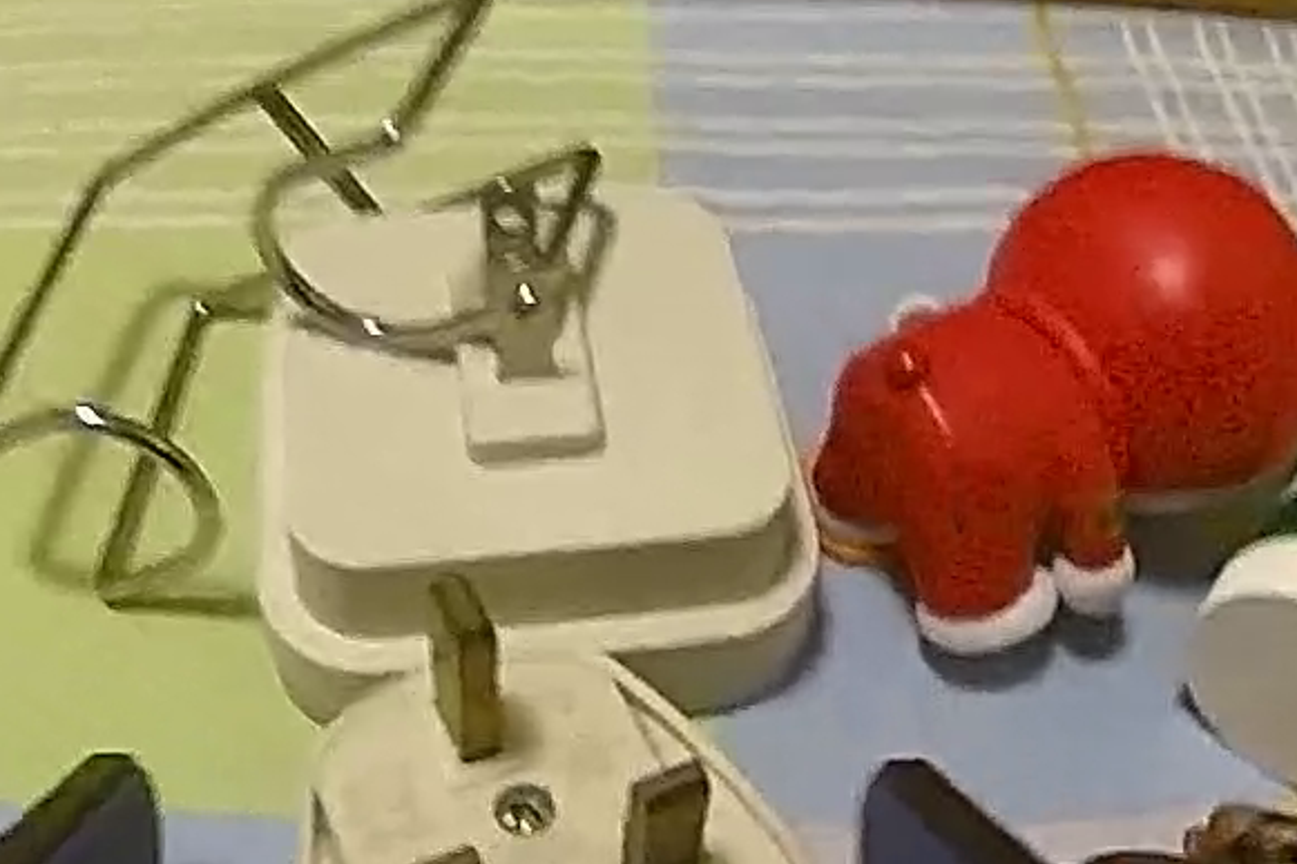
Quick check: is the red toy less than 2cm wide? No.
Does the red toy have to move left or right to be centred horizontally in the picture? Left.
